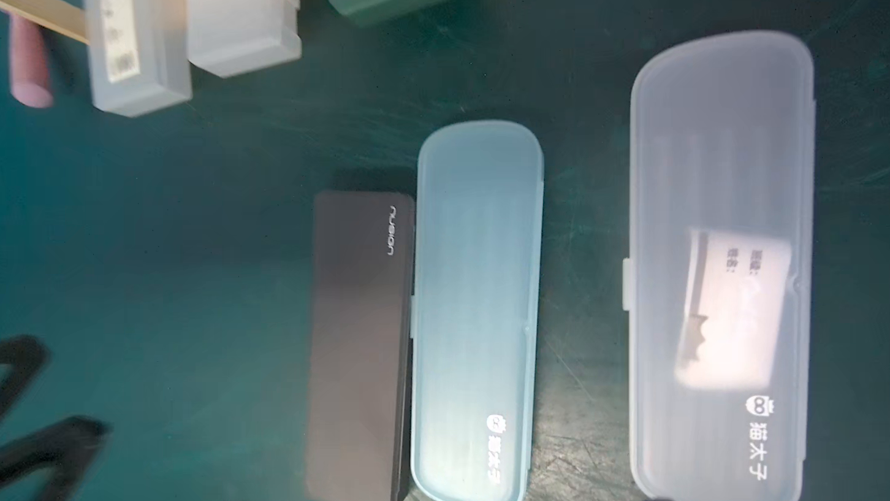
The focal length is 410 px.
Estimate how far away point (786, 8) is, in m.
0.197
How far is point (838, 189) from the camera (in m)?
0.195
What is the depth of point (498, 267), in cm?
23.8
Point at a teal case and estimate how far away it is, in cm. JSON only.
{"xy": [480, 163], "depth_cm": 23.9}
